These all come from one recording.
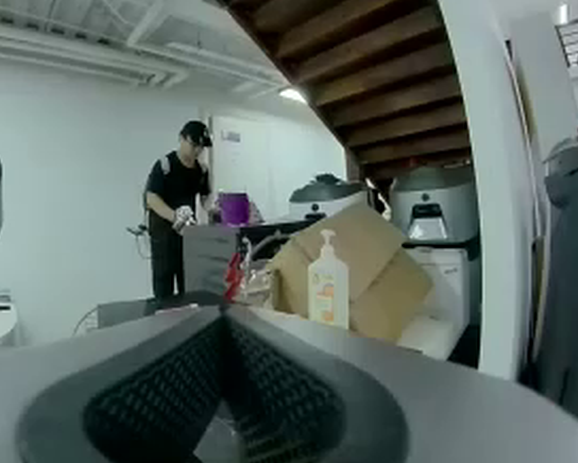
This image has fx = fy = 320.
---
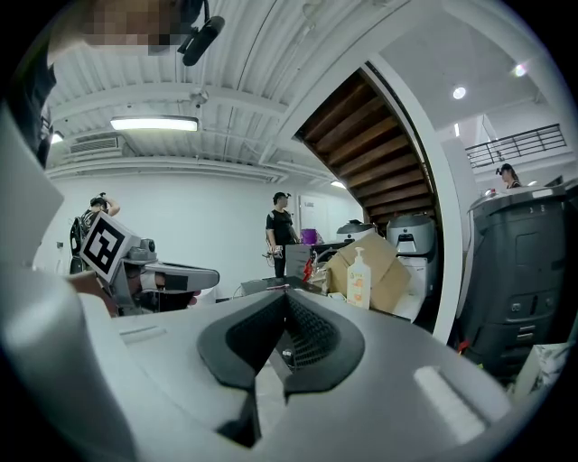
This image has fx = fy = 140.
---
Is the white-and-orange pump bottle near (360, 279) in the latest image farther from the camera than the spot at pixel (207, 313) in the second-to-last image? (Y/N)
Y.
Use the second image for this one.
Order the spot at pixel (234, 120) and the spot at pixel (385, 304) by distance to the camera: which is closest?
spot at pixel (385, 304)
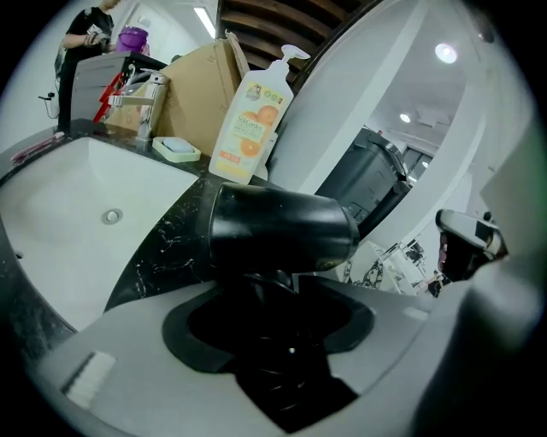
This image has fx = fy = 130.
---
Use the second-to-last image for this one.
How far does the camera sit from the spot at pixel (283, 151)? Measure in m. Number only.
2.34
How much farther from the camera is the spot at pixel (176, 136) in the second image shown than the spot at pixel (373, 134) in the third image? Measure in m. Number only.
1.09
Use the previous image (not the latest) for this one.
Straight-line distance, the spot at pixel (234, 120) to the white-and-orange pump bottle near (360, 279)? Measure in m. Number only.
2.37
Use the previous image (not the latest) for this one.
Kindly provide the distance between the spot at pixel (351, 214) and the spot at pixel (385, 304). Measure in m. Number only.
4.02
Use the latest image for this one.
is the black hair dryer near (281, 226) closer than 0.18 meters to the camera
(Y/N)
Y.
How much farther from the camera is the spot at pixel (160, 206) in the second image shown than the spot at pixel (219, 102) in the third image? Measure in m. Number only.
1.83
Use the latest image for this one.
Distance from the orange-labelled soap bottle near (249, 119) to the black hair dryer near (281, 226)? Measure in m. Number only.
0.22
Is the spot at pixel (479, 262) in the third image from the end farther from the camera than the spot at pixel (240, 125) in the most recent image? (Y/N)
Y.
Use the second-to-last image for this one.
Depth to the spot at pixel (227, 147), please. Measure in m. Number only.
2.24
